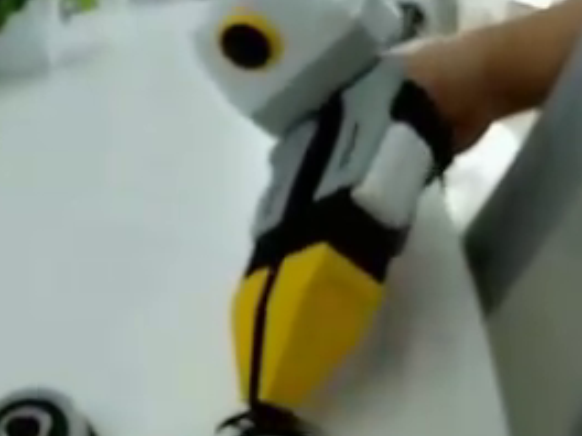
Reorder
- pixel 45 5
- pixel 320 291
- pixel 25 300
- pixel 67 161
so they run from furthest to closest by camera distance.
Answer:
pixel 45 5
pixel 67 161
pixel 25 300
pixel 320 291

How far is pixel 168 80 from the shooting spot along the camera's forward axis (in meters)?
0.546

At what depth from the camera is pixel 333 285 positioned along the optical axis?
0.439 ft

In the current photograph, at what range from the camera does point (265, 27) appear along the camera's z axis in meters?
0.175

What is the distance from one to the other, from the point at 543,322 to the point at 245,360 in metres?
0.141

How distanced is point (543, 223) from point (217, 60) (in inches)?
6.99

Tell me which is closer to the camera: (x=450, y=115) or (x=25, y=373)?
(x=25, y=373)

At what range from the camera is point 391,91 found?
6.42 inches

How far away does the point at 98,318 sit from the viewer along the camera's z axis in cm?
19.3

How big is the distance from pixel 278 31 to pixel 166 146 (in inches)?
8.21

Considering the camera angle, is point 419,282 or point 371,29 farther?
point 419,282

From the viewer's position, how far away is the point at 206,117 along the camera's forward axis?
1.378 feet

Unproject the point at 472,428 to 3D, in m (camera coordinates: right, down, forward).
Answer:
(0.066, 0.074, 0.147)

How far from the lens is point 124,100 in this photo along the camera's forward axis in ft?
1.571

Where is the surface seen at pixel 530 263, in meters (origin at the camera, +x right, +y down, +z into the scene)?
(0.123, 0.022, 0.218)

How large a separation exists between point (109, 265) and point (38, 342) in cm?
6.0

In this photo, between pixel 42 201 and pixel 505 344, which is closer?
pixel 505 344

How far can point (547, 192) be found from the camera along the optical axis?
0.219 m

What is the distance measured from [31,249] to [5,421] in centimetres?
13.9

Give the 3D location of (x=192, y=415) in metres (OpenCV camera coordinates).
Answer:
(-0.034, 0.070, 0.153)

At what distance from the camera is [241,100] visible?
0.204m

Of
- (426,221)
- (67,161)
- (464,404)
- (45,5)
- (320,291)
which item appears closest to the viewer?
(320,291)

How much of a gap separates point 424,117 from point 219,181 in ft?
0.564
